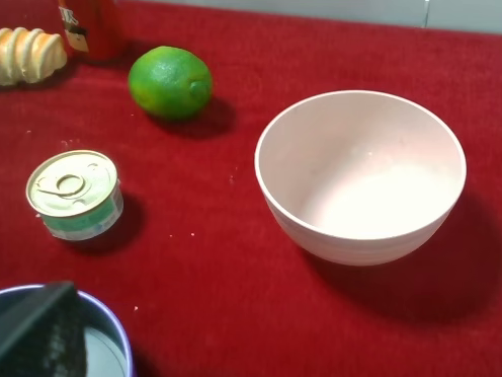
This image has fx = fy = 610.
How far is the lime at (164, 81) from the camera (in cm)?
53.0
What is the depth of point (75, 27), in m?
0.603
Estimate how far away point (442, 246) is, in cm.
46.6
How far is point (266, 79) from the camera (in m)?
0.615
